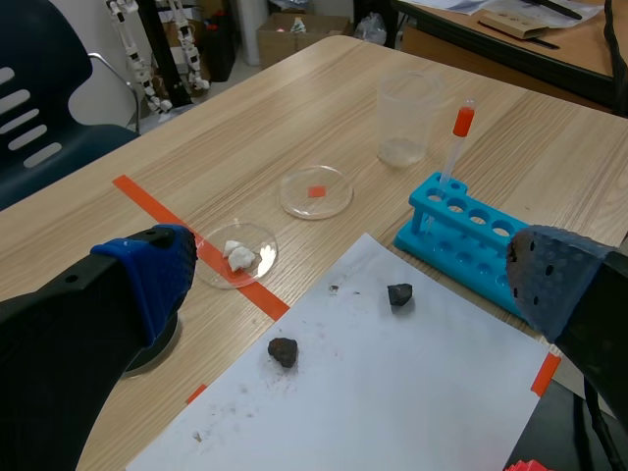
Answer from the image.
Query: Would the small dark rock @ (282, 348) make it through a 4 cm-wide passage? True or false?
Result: True
